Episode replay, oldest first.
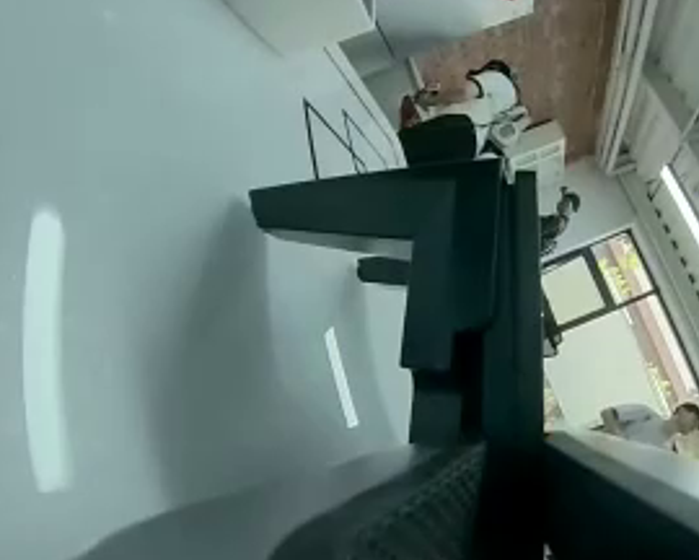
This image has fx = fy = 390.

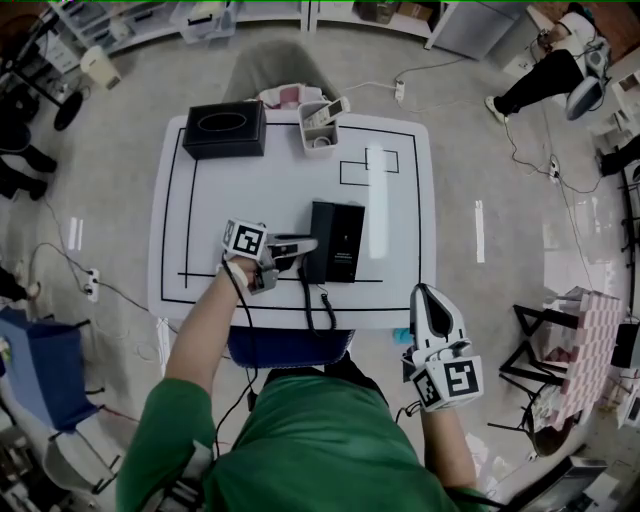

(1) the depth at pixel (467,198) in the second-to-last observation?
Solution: approximately 0.114m
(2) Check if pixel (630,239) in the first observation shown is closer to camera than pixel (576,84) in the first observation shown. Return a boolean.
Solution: false
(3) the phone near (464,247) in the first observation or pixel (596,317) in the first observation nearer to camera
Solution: the phone near (464,247) in the first observation
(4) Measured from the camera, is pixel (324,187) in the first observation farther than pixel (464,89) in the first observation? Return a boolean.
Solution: false
